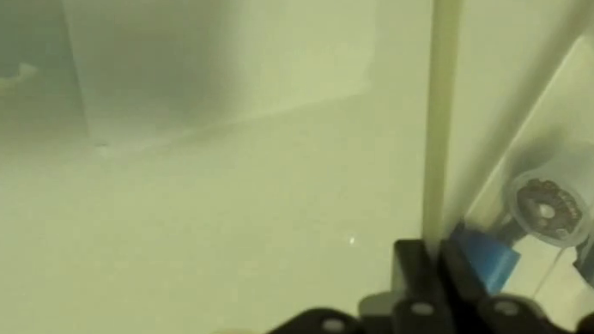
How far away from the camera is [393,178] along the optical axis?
314mm

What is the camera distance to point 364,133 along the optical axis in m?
0.288

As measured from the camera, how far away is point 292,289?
0.996 feet

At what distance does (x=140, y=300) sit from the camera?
0.829 feet

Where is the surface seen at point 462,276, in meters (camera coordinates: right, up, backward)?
(0.038, -0.025, -0.141)

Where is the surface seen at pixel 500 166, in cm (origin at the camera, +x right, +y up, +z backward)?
(11.7, 0.0, -36.3)

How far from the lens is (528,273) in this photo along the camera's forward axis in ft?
1.347

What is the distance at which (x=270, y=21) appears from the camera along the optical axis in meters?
0.233

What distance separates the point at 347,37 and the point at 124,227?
11.5 centimetres

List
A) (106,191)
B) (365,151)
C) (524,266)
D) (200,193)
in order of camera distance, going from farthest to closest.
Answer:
(524,266), (365,151), (200,193), (106,191)

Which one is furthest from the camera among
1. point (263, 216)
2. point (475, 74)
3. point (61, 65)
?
point (475, 74)

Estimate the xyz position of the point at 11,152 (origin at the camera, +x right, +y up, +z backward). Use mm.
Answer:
(-89, 4, -199)

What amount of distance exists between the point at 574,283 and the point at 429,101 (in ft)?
0.684

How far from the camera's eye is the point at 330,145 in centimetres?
27.9

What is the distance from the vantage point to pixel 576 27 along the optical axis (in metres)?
0.352

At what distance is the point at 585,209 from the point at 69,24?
268mm

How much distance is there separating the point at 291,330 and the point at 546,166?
0.921 feet

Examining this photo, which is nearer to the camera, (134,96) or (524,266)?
(134,96)

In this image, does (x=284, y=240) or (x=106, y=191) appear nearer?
(x=106, y=191)

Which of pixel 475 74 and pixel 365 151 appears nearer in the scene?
pixel 365 151

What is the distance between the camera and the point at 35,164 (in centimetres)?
20.5

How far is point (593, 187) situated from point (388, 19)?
0.519ft

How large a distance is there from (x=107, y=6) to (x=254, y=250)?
0.124 metres
